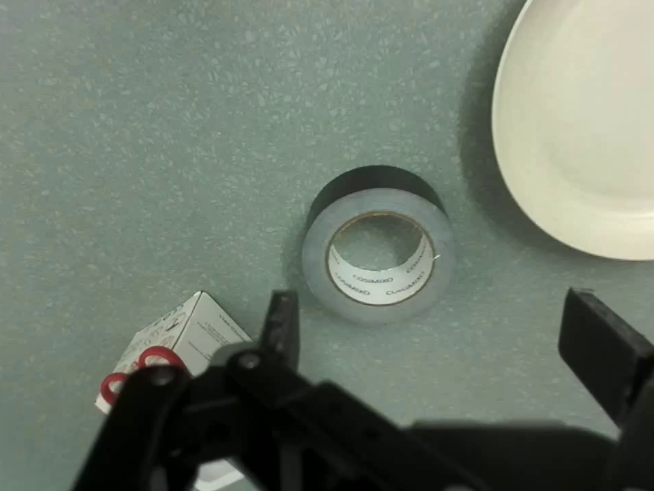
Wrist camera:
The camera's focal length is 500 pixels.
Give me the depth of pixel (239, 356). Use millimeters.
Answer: 116mm.
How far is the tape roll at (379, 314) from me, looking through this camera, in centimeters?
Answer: 39.9cm.
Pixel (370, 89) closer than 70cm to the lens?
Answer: Yes.
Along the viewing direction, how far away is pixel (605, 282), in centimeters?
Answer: 43.7cm.
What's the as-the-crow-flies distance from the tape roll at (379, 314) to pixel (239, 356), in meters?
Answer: 0.291m.
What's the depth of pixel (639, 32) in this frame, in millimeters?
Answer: 342mm.
